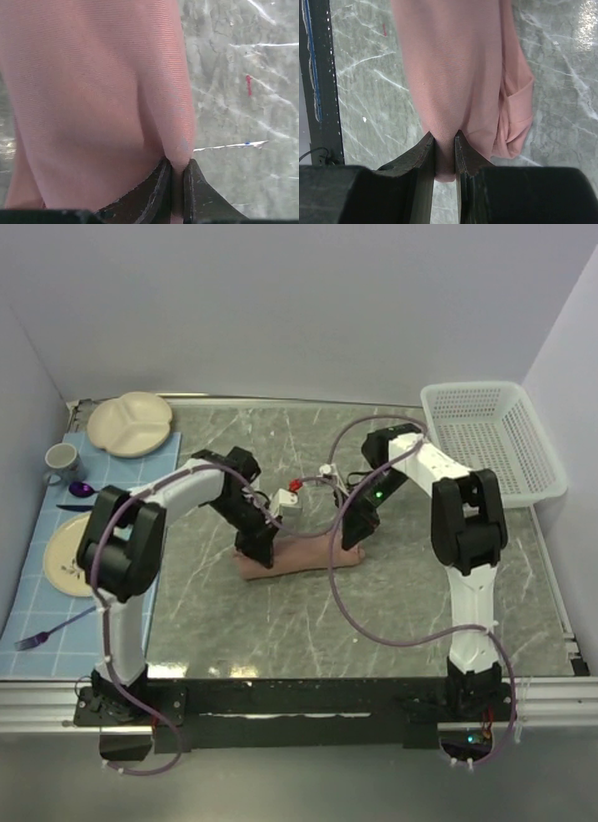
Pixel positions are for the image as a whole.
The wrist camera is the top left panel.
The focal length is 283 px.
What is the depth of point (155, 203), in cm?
8.6
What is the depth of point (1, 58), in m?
0.134
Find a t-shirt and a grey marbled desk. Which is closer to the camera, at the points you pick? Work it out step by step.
T-shirt: at (91, 65), depth ≈ 13.0 cm
Grey marbled desk: at (271, 138), depth ≈ 24.2 cm
Comparison: 13.0 < 24.2
Closer: t-shirt
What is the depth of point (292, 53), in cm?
24.1
